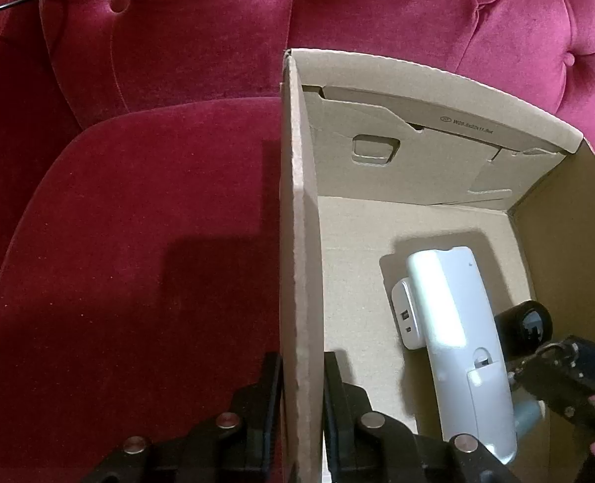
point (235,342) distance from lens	0.171 meters
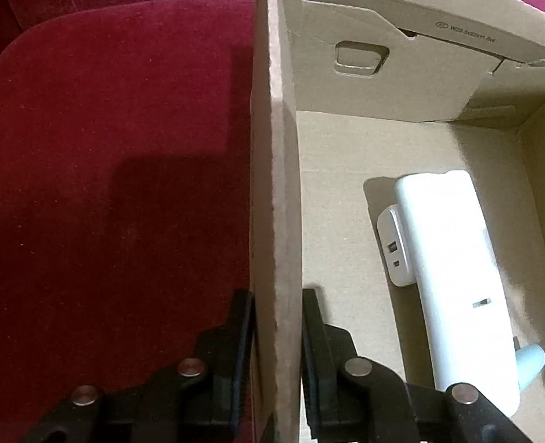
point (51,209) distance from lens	0.186 meters
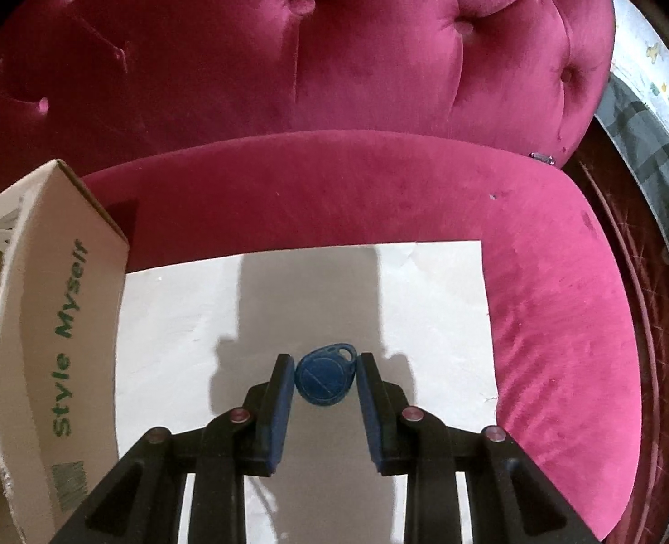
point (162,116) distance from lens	0.231 meters
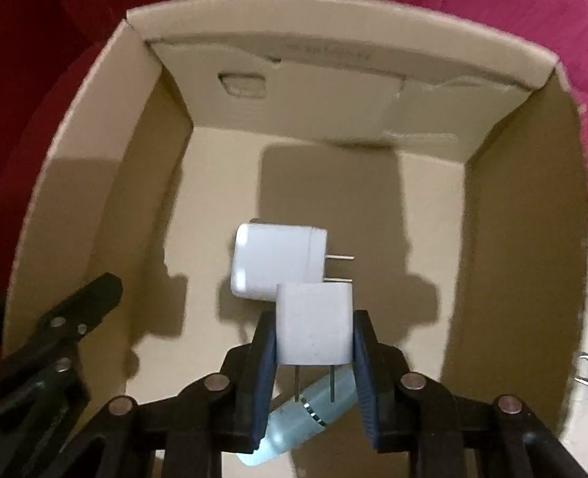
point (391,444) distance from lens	0.062 meters
